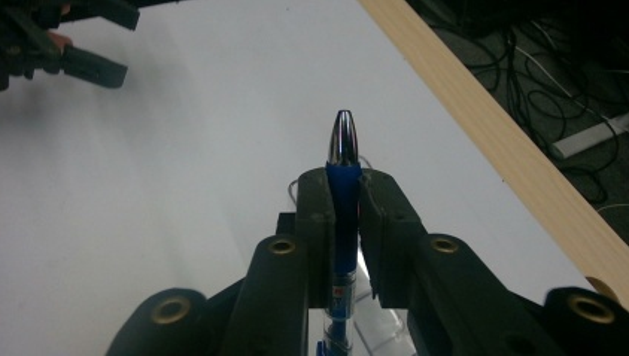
- From where the camera is, is the pen located at column 342, row 183 the more distant one compared to point column 398, row 322?
- No.
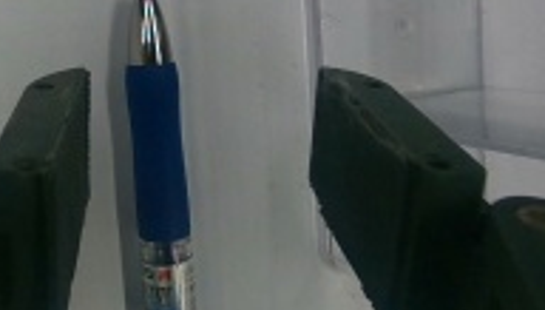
- From where the camera is, is point column 146, row 140 the more distant one compared to point column 282, row 15?
- No.
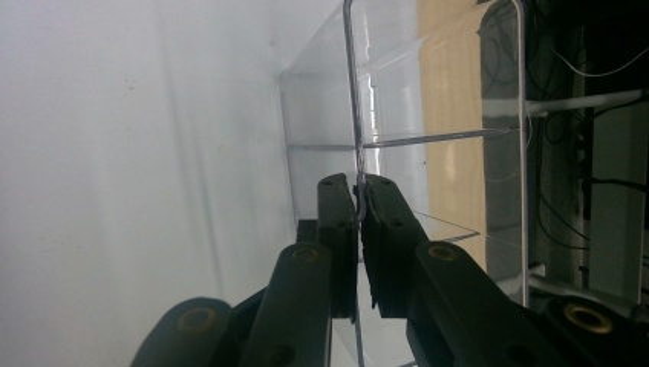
- From where the camera is, is point column 19, row 110 the more distant one compared to the organizer located at column 398, row 98?
- No.
